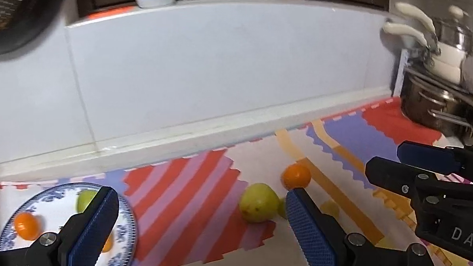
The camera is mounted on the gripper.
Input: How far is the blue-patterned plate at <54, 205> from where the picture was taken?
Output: I'd estimate 0.314 metres.
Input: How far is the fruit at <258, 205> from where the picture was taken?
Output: I'd estimate 0.266 metres.
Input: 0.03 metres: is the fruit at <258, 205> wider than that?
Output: Yes.
